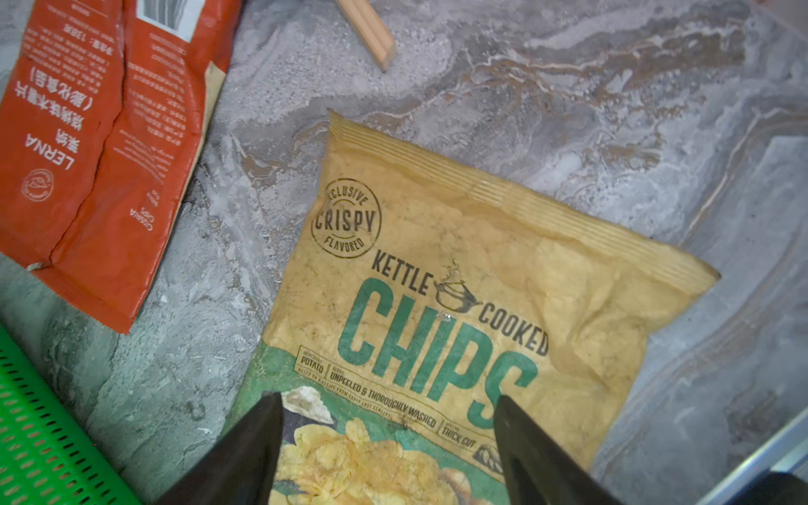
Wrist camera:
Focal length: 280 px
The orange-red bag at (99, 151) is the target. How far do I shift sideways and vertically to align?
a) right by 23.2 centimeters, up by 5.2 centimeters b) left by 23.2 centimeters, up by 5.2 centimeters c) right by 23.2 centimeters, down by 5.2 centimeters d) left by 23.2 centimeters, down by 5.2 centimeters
b
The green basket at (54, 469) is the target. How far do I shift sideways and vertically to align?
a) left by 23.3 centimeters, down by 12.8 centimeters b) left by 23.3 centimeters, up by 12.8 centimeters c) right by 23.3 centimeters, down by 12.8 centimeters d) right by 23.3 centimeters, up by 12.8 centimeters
a
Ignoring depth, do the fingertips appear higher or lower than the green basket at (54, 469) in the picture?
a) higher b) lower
a
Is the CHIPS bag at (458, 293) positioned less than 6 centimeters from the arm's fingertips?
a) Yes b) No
b
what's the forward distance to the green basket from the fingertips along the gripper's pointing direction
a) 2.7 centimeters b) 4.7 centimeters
b
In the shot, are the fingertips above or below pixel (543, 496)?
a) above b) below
a
